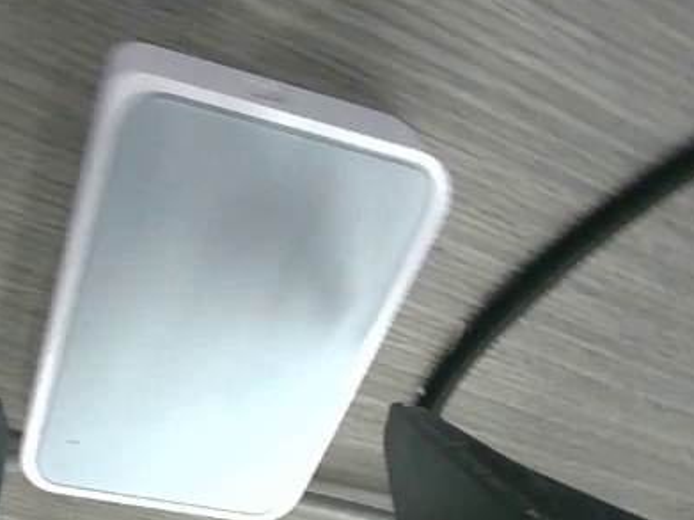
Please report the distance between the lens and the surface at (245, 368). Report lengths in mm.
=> About 165 millimetres.
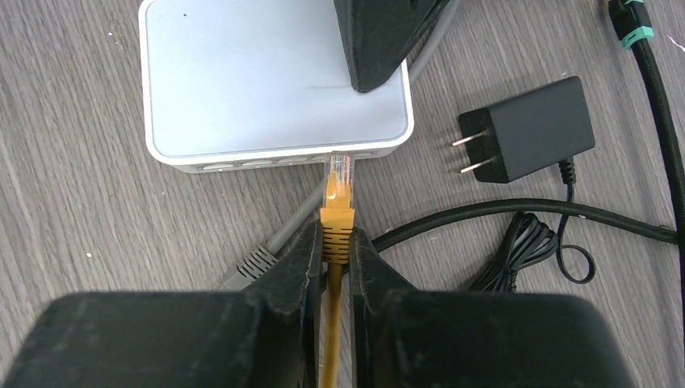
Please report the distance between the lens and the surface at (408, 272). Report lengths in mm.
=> About 168 millimetres.
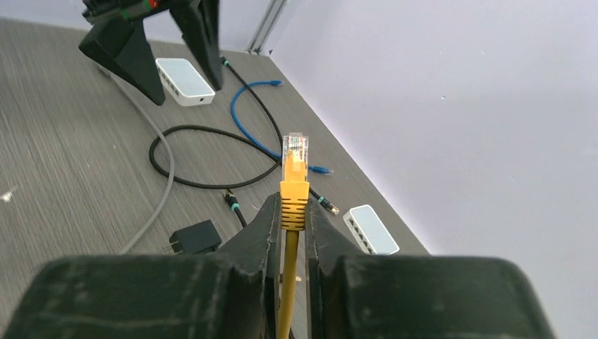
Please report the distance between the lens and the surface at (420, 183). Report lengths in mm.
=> About 660 millimetres.
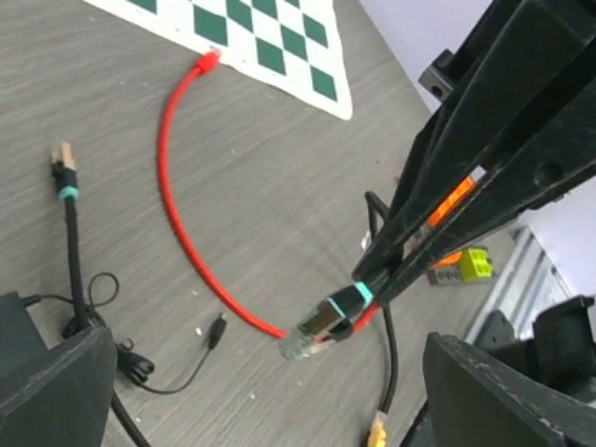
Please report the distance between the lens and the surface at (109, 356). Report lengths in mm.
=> About 146 millimetres.
